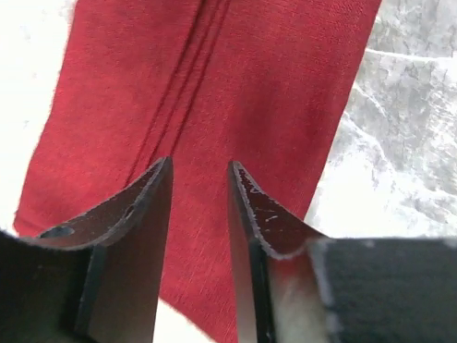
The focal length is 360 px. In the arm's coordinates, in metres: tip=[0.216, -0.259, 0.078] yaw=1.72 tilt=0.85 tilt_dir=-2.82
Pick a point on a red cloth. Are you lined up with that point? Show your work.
Red cloth: at (224, 18)
Spot straight below the gripper: (226, 151)
Offset right in the picture ≈ -0.002 m
Offset up in the picture ≈ 0.078 m
Picture right, in the arm's axes = (cos(yaw), sin(yaw)) = (cos(1.72), sin(1.72)) = (-0.149, 0.989)
Picture up, in the arm's axes = (-sin(yaw), cos(yaw)) = (-0.989, -0.149)
Move = offset right × picture right + offset up × picture up = -0.002 × (-0.149, 0.989) + 0.078 × (-0.989, -0.149) = (-0.077, -0.014) m
New position = tip + move = (0.216, -0.259) + (-0.077, -0.014) = (0.139, -0.273) m
Length of the move = √((-0.077)² + (-0.014)²) = 0.078 m
Lined up (within 0.02 m)? 0.078 ≥ 0.02, so no
